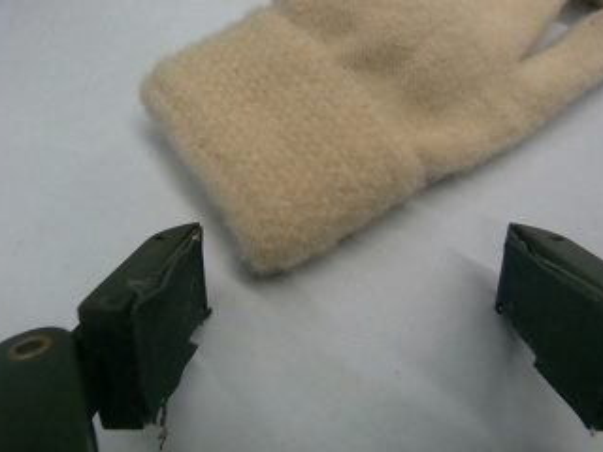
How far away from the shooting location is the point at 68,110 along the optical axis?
14.6cm

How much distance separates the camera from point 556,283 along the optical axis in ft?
0.232

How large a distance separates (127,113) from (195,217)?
2.00 inches

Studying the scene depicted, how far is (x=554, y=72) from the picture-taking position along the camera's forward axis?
12.7 cm

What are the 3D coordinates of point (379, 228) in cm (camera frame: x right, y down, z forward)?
(2.3, 0.1, 11.9)

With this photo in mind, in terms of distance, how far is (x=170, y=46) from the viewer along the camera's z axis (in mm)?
161

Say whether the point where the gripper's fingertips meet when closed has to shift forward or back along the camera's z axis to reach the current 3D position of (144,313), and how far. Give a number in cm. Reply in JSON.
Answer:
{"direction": "back", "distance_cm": 4.7}

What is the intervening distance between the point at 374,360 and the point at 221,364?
38mm

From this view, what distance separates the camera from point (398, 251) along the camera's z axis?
11.6 centimetres

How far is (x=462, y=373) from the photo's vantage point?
3.95 inches

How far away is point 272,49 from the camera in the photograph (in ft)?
0.398

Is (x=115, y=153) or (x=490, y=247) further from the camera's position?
(x=115, y=153)

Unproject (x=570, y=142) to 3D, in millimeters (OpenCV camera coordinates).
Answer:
(88, -27, 130)

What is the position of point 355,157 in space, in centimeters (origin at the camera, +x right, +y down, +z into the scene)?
(1.4, -1.8, 10.6)

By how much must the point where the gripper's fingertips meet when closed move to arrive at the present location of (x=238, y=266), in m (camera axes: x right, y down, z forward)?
(-0.031, 0.005, 0.004)

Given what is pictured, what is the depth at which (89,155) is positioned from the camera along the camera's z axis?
137 millimetres

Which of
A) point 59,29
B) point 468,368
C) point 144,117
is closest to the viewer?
point 468,368

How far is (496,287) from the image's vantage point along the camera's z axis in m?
0.110

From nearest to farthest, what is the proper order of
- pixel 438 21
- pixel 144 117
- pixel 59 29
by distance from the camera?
1. pixel 438 21
2. pixel 144 117
3. pixel 59 29

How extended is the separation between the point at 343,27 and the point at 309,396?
0.338ft

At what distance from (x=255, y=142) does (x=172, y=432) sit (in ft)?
0.244

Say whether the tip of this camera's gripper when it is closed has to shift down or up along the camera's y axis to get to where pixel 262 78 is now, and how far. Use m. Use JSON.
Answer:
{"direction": "up", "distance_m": 0.049}

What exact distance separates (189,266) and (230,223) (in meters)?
0.025

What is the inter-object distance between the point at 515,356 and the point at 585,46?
0.109m

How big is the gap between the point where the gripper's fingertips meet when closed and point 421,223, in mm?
24

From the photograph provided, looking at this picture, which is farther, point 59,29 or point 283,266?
point 59,29
